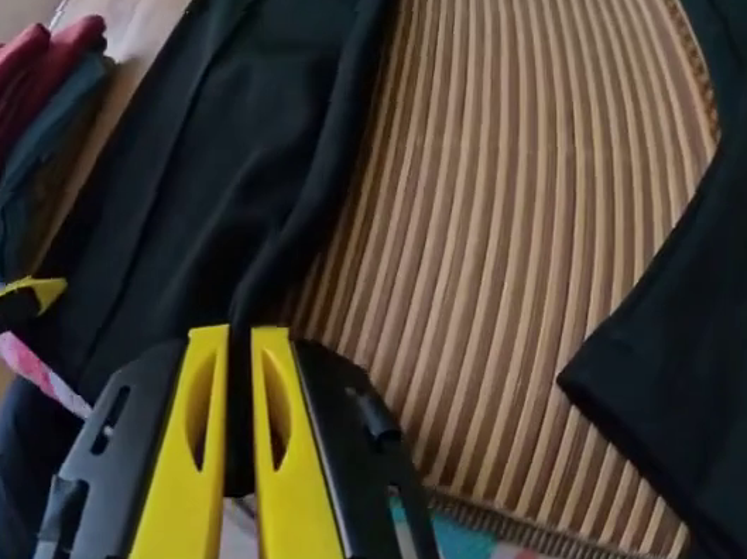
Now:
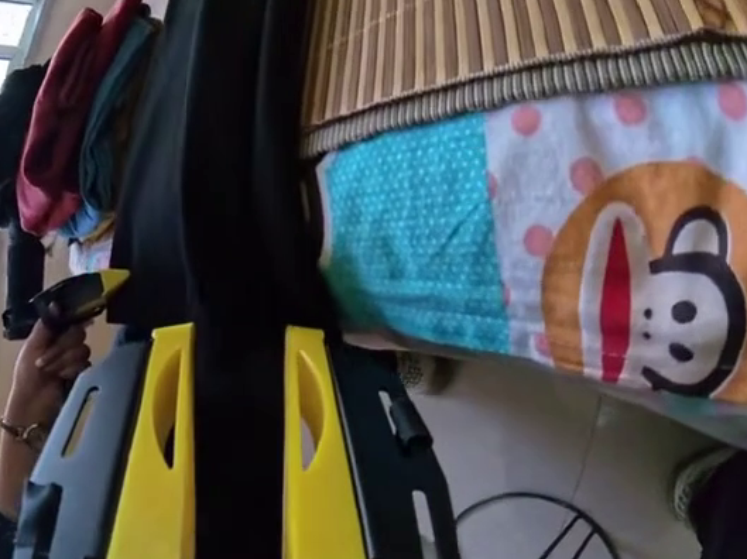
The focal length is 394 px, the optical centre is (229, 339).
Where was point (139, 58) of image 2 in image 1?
[81, 106]
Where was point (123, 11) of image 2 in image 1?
[77, 43]
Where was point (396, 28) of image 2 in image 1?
[456, 395]
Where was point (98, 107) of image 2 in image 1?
[20, 158]
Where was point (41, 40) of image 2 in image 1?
out of view
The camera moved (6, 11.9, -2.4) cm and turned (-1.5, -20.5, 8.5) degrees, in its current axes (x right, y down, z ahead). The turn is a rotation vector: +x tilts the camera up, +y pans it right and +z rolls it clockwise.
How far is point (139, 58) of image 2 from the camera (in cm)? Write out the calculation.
In image 1: (81, 106)
Lens distortion: too large to triangulate
Estimated depth: about 44.0 cm
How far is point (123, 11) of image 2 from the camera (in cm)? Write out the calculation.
In image 1: (77, 43)
Lens distortion: too large to triangulate
Estimated depth: about 42.7 cm
